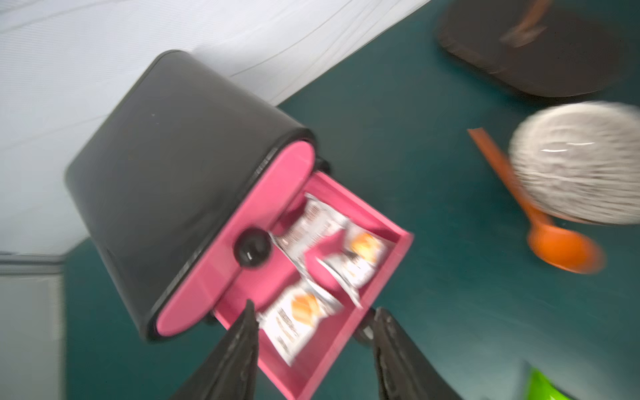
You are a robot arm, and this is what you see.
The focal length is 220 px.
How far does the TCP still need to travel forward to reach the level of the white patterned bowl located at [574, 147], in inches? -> ~6.3 inches
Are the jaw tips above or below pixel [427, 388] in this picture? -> Above
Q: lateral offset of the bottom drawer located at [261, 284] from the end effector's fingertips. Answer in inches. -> 2.4 inches to the left
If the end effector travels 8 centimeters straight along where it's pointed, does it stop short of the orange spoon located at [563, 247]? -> Yes
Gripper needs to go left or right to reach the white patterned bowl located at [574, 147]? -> Right
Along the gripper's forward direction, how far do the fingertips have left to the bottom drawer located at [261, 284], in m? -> ~0.110 meters
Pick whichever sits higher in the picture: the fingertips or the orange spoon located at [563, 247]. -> The orange spoon located at [563, 247]
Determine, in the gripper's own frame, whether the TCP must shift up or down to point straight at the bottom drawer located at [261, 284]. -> Down
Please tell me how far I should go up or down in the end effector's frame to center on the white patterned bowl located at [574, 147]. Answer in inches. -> 1.0 inches up
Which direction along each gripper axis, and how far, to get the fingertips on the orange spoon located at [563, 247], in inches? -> 9.9 inches to the right; 2.4 inches down; 4.7 inches forward
